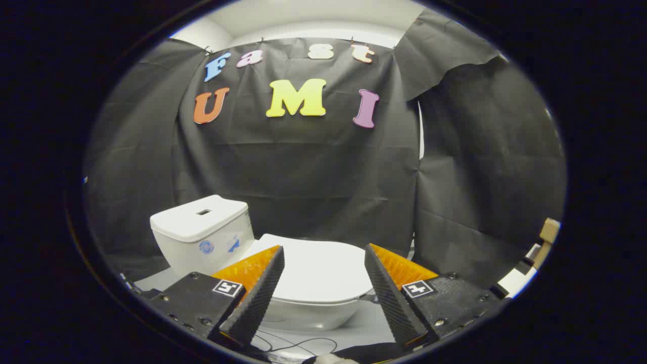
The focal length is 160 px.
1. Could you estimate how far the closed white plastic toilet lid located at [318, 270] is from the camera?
In camera coordinates, the closed white plastic toilet lid located at [318, 270] has a depth of 43.0 centimeters.
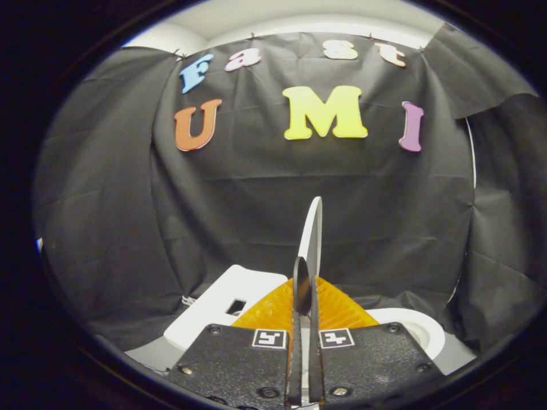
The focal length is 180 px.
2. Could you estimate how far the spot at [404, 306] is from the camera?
In camera coordinates, the spot at [404, 306] has a depth of 78.5 centimeters.
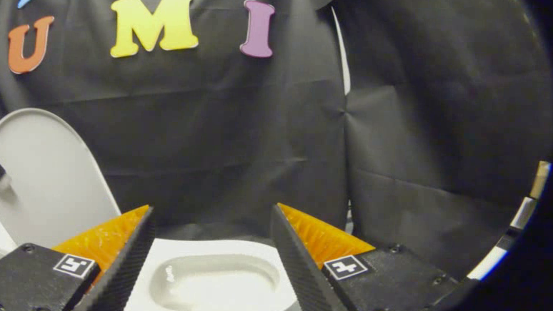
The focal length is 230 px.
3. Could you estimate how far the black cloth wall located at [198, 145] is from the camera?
In camera coordinates, the black cloth wall located at [198, 145] has a depth of 98.0 centimeters.
